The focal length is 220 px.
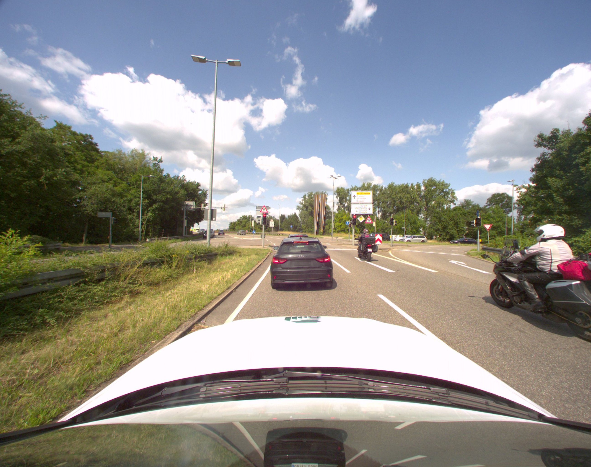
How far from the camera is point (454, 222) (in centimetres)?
7413

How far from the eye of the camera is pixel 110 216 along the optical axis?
20.5m

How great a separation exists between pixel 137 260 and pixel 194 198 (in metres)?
42.3

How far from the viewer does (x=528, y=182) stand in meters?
32.1

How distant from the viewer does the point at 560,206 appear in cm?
1757

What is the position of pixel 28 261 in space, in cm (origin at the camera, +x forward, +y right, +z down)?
(333, -408, 43)

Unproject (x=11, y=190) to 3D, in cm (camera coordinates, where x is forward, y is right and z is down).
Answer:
(1460, -1906, -271)

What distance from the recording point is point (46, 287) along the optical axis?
11.9ft

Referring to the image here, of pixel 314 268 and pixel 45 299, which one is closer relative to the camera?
pixel 45 299

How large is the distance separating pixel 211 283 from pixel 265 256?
763 cm

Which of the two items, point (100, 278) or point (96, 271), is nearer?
point (96, 271)

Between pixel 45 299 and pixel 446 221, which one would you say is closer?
pixel 45 299

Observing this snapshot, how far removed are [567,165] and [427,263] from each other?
19771 millimetres

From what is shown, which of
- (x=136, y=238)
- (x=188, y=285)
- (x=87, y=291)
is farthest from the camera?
(x=136, y=238)

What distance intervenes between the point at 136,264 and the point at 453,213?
9356cm

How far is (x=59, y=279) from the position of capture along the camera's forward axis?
368 centimetres

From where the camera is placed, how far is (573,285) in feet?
9.94

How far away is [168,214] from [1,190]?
77.3ft

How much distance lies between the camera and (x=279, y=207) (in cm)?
6067

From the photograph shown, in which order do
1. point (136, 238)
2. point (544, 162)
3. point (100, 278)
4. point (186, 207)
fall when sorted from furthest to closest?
point (186, 207) → point (136, 238) → point (544, 162) → point (100, 278)

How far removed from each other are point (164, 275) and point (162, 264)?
3.59ft

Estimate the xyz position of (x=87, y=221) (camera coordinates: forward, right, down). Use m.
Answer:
(22.88, -21.96, -1.05)

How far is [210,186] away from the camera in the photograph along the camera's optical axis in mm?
11105
